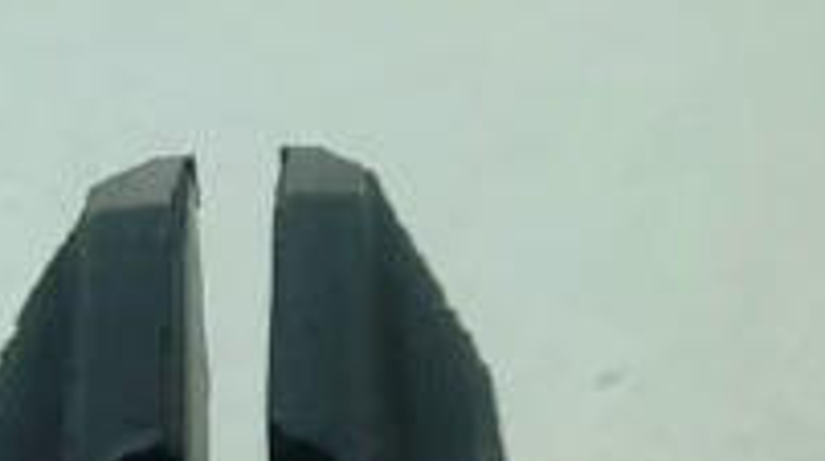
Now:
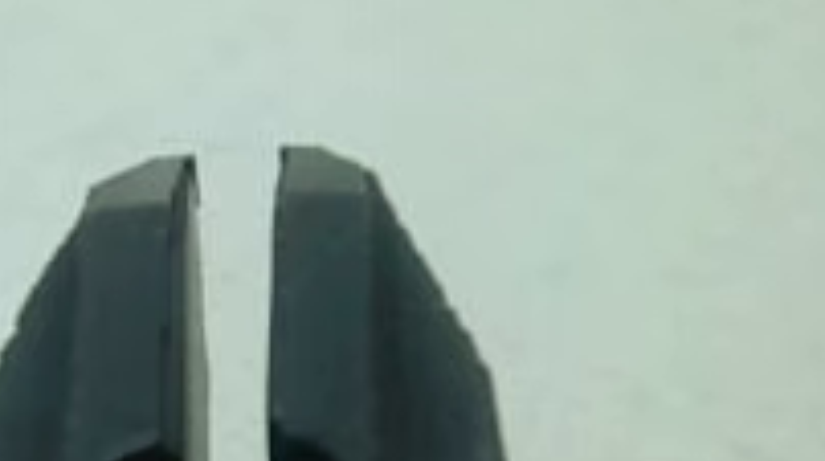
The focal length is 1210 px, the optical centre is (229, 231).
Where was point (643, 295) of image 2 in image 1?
[585, 196]
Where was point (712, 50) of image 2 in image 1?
out of view
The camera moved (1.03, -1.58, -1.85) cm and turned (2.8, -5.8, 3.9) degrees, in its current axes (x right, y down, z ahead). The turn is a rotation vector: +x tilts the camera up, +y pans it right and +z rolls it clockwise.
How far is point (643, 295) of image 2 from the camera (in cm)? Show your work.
In image 1: (585, 196)
Lens distortion: small
Corrected for the turn = (585, 196) rotated by (-2.8, 5.8, -3.9) degrees = (721, 226)
Shift in x = 721 - 643 = 78 px
Pixels from centre = 721 - 229 = 492 px
Depth = (focal length * move right - pixels from centre * move ahead) / shift = (1210 * 1.03 - 492 * (-1.85)) / 78 = (1246.3 - (-910.2)) / 78 = 2156.5 / 78 = 27.6 cm
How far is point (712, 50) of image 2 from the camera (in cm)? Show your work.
In image 1: out of view, so can't triangulate
Depth ~ 36.2 cm
